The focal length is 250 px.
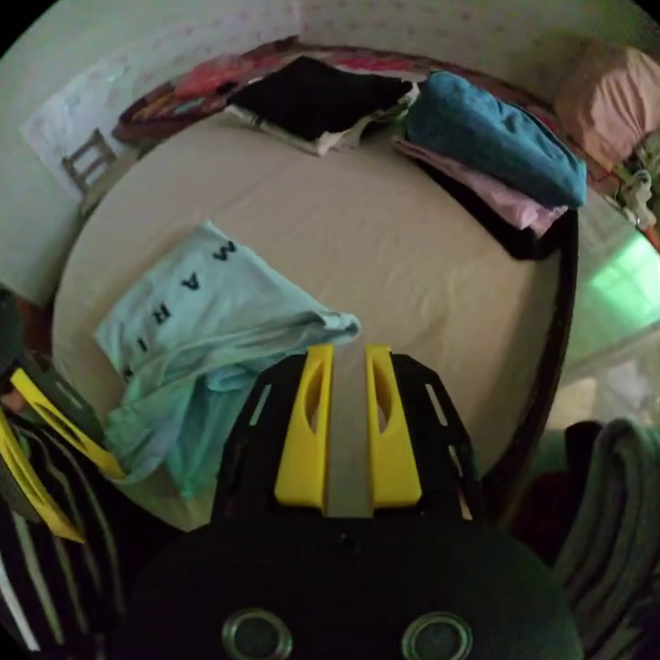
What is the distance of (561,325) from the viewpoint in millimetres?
213

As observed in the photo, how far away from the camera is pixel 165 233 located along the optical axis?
0.347 m

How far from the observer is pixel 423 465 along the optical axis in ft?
0.202

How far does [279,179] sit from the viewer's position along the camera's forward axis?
0.367 meters

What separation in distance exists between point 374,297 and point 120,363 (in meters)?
0.316

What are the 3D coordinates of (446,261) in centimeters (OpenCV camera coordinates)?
(14.0, -8.6, 28.3)

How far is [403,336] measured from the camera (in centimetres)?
24.9

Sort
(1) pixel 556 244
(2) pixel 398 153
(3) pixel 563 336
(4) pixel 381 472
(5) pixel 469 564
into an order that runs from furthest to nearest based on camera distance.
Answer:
(2) pixel 398 153, (1) pixel 556 244, (3) pixel 563 336, (4) pixel 381 472, (5) pixel 469 564

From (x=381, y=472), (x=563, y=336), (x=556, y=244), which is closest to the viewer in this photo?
(x=381, y=472)

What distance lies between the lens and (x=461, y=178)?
12.36 inches

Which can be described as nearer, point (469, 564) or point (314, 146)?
point (469, 564)

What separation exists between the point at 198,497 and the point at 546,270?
0.515 meters

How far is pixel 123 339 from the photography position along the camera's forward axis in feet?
0.830

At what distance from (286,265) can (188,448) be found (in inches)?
8.94

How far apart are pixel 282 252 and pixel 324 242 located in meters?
0.052

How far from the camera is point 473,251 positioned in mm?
287

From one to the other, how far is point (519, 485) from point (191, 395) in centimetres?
31.6

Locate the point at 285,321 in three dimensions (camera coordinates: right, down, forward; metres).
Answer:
(-0.044, -0.009, 0.245)

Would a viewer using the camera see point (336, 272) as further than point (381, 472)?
Yes

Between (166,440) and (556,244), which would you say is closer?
(166,440)

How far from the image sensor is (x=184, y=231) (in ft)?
1.123

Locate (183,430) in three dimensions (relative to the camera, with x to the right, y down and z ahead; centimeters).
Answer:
(-15.2, 9.9, 22.4)

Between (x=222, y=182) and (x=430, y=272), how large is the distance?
1.221 ft
